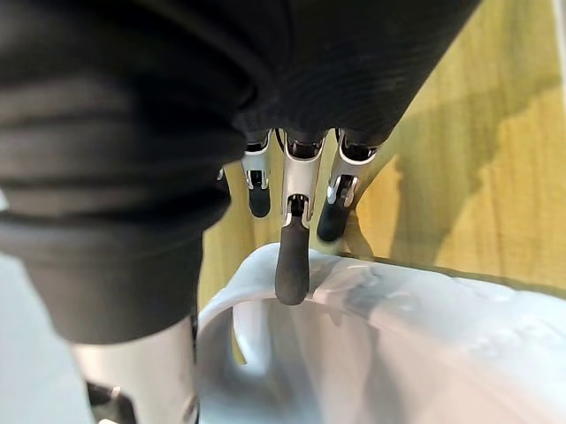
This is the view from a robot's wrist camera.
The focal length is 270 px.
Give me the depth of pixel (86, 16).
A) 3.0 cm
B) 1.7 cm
A
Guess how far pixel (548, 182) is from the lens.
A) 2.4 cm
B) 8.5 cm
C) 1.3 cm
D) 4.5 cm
B
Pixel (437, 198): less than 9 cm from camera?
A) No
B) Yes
A
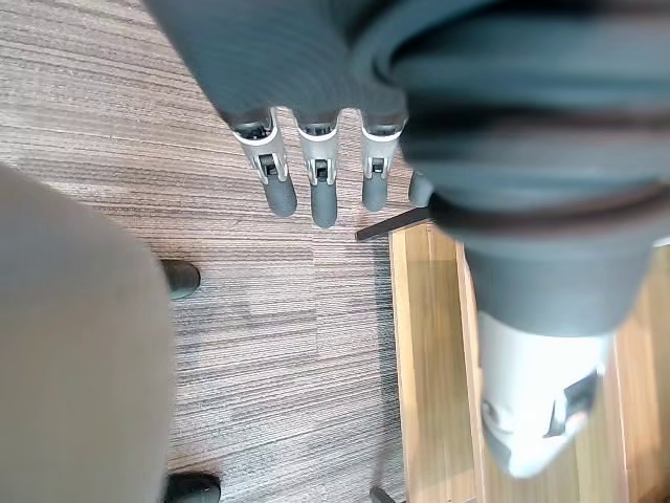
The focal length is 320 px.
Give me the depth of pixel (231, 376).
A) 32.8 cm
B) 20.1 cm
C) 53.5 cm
C
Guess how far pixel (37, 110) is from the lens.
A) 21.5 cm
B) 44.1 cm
B
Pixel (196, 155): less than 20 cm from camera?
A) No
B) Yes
A
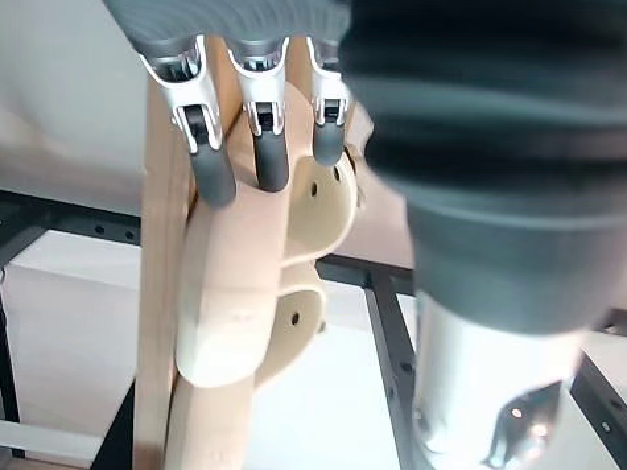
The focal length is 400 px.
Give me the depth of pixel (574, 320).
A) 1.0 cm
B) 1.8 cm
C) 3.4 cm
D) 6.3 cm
D
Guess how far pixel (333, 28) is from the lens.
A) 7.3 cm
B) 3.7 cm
A
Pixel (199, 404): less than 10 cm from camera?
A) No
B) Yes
A
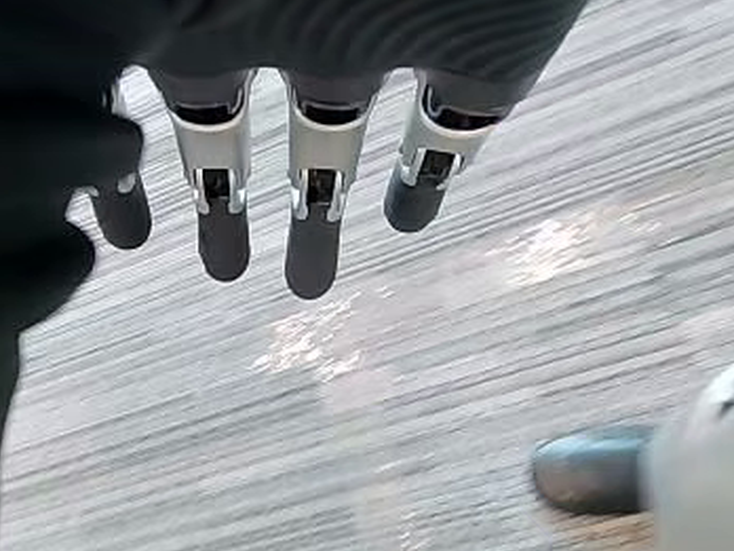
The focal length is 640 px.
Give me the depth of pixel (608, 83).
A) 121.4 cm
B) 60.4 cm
B
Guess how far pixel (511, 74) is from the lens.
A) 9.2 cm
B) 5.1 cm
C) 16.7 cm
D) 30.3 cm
A
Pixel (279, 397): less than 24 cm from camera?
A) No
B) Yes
A
